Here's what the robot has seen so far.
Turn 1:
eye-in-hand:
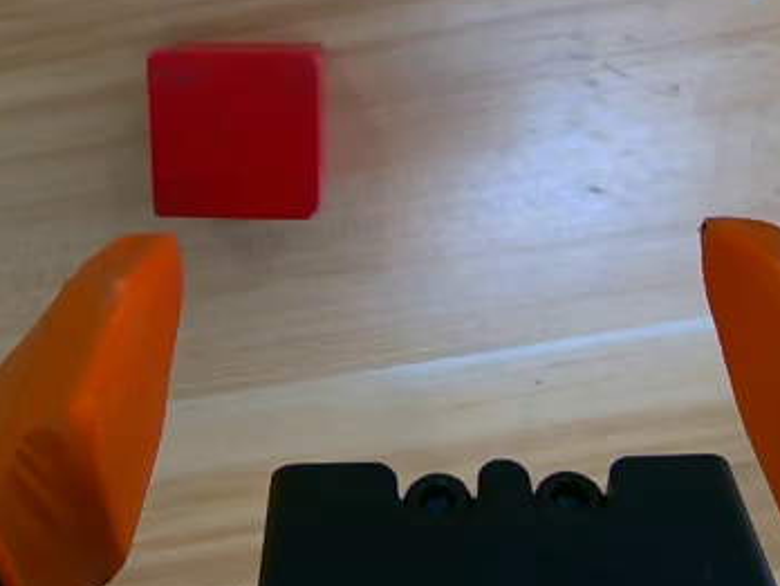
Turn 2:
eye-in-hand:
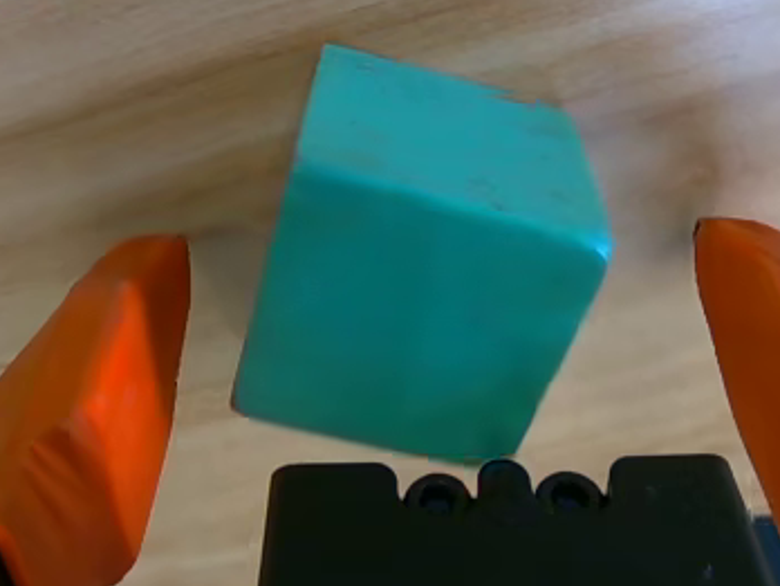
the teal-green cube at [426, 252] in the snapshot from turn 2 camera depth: 10.5 centimetres
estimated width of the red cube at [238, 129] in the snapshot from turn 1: 4.1 centimetres
